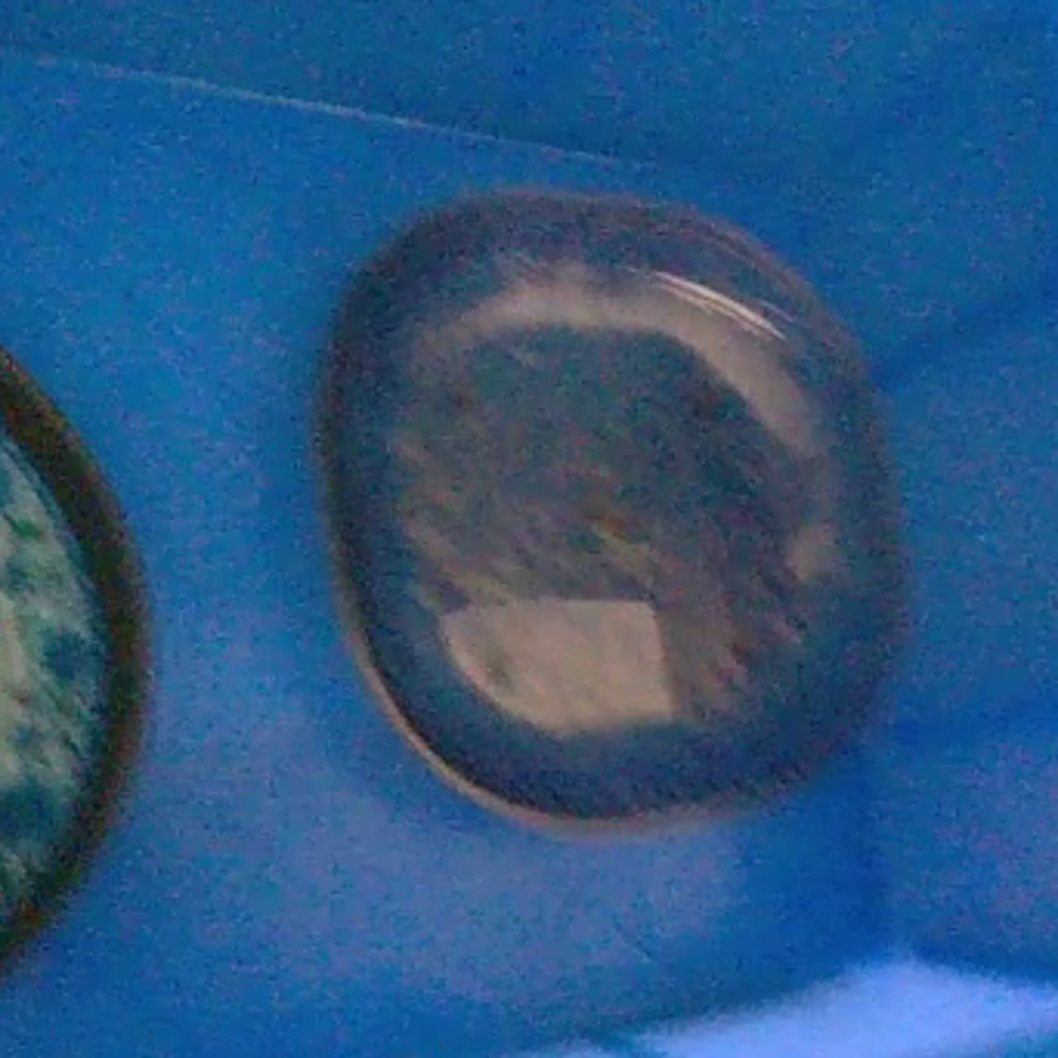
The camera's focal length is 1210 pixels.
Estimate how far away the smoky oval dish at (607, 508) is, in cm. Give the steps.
Physical span ≈ 14.1 cm
Edge pixels: (579, 197), (644, 819)
Span in pixels = sqrt((644 - 579)^2 + (819 - 197)^2) = 625 px
Depth = focal length * physical span / span in pixels = 1210 * 14.1 / 625 = 27.3 cm
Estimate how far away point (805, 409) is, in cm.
29.9
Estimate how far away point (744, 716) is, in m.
0.294
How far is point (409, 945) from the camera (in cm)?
25.8
